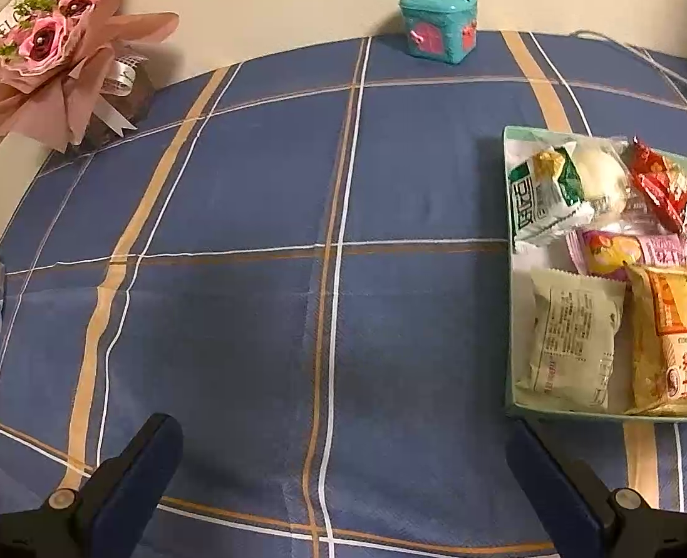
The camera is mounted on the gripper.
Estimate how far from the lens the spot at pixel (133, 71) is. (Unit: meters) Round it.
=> 0.41m.
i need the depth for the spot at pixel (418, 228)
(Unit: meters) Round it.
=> 0.29m.
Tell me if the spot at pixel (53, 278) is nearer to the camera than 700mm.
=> Yes.
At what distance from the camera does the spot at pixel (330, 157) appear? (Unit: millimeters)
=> 355mm.
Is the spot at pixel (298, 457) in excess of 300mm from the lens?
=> No.
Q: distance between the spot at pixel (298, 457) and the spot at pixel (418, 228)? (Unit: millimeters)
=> 187mm.
